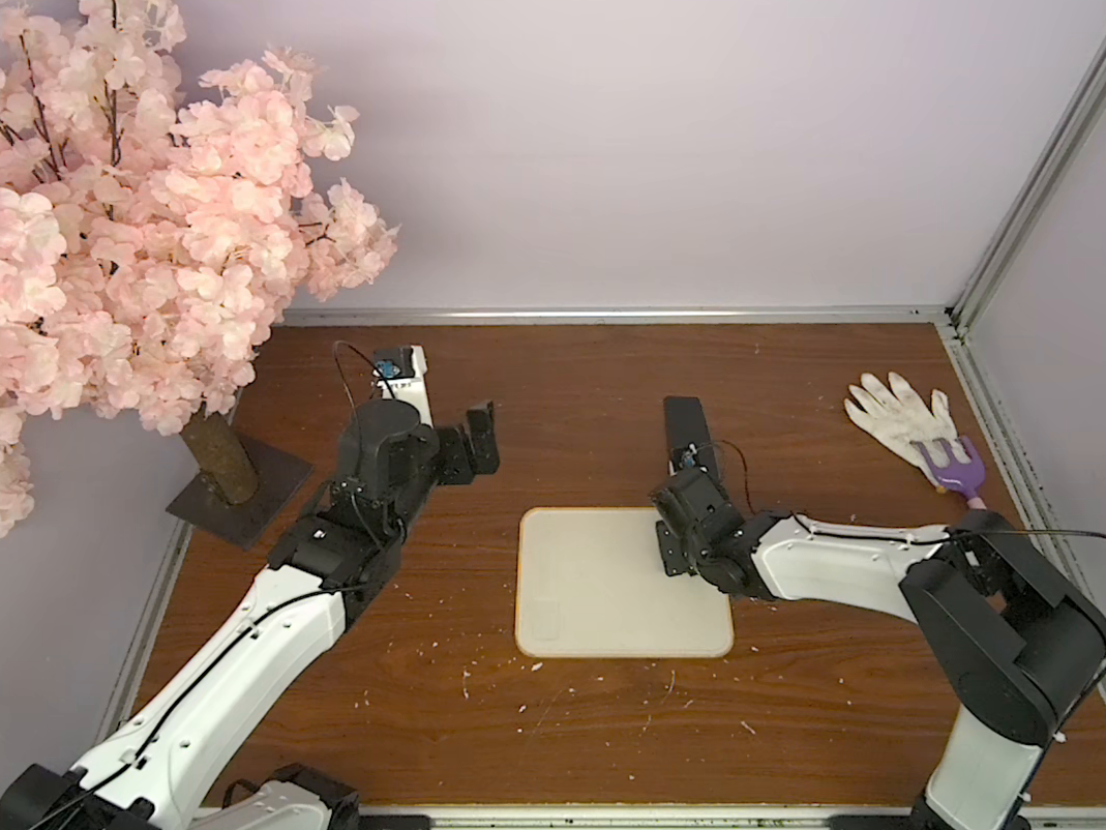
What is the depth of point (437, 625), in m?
0.915
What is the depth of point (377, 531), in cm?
60.4
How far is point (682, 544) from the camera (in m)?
0.857
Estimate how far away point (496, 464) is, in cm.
73.7
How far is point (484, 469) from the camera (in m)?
0.743
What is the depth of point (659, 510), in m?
0.782
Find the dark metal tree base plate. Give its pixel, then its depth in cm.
(200, 505), 102.4 cm
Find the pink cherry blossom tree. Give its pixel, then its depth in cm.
(187, 211), 65.2 cm
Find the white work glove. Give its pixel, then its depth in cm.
(888, 414), 110.3 cm
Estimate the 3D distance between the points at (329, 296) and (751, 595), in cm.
52.0
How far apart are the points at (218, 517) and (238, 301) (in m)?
0.488
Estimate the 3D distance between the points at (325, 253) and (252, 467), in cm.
38.2
